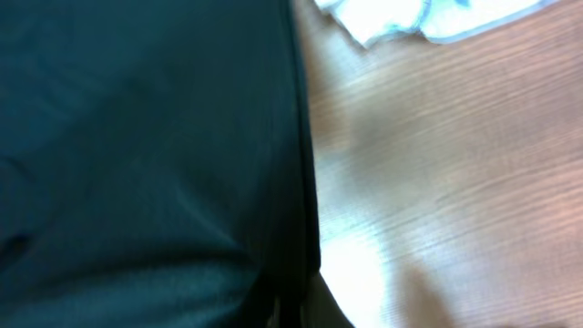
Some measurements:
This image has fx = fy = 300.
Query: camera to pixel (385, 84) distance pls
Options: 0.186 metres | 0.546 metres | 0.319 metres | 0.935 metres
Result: 0.319 metres
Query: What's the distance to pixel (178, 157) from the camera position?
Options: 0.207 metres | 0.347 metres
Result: 0.347 metres
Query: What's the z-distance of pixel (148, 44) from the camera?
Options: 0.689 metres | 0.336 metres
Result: 0.336 metres
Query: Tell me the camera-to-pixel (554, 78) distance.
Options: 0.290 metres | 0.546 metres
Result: 0.290 metres
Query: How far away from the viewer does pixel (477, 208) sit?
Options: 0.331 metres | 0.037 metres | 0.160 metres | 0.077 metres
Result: 0.331 metres
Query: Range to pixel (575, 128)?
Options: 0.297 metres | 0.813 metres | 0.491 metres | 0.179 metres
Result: 0.297 metres
